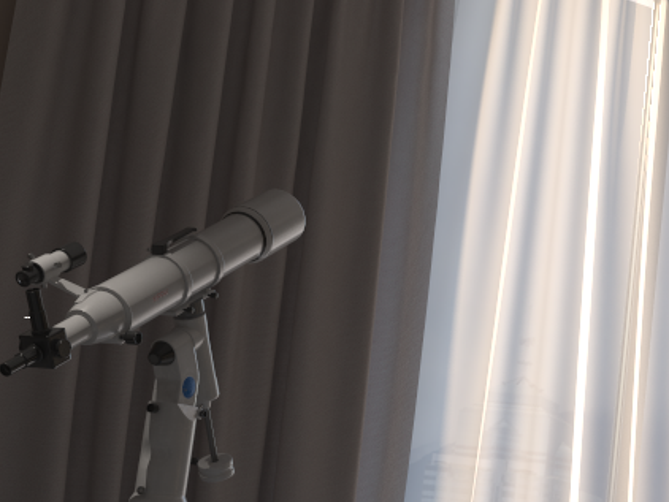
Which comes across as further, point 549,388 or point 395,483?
point 549,388

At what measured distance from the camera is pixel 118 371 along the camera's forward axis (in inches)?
128

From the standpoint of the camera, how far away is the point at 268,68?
3539mm

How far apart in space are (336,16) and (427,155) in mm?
415

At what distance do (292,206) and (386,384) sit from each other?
699 mm

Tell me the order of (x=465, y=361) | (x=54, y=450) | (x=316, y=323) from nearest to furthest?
(x=54, y=450)
(x=316, y=323)
(x=465, y=361)

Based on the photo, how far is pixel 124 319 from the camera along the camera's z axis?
2540 mm

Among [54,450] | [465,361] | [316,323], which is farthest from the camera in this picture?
[465,361]

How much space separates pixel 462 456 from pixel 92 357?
3.09ft

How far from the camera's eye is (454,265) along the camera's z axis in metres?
3.72

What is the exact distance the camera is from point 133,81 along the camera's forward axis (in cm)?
341

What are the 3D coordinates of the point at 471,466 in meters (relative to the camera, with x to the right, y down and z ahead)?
(0.35, 0.56, 3.63)

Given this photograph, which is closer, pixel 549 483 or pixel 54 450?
pixel 54 450

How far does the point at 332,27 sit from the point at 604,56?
2.71 ft

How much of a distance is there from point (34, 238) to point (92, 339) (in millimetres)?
865

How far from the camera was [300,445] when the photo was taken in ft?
10.9

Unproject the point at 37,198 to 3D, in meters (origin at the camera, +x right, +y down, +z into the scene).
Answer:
(-0.63, -0.11, 3.33)

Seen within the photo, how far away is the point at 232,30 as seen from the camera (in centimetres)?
356

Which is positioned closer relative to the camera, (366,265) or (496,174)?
(366,265)

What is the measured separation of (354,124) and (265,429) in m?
0.79

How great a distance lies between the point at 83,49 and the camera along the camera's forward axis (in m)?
3.40

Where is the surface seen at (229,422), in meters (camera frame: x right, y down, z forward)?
(-0.23, 0.39, 3.31)

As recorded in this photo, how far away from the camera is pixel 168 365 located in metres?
2.71
